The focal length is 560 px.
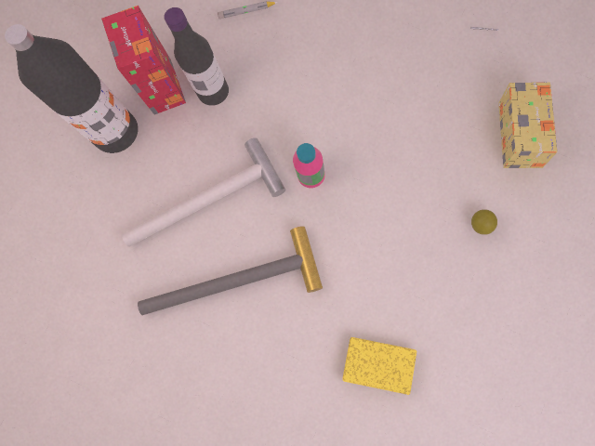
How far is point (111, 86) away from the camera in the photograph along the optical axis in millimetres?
1084

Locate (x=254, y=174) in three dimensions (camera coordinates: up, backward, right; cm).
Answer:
(8.6, -98.4, -7.5)

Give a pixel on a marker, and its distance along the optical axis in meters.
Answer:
(244, 9), 1.085 meters

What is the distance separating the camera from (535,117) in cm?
90.3

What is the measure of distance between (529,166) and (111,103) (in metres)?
0.719

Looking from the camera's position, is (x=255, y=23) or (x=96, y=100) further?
(x=255, y=23)

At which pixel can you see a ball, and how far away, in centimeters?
(484, 222), 90.2 centimeters

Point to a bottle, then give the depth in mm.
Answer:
(309,165), 906 mm

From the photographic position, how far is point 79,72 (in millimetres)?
838

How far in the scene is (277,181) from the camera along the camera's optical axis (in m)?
0.975

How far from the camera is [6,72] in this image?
3.656ft

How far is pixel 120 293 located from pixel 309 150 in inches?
16.13

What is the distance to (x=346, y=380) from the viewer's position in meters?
0.879

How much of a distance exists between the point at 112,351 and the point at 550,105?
841mm

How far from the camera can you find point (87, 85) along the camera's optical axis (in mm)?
866

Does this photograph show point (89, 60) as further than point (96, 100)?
Yes

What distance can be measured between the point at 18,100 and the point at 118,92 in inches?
7.63

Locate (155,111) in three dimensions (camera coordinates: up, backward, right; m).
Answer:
(0.206, -1.051, -0.262)

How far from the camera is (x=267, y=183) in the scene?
3.215 feet

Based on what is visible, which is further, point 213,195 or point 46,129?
point 46,129

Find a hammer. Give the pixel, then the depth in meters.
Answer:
[213,194], 0.982 meters
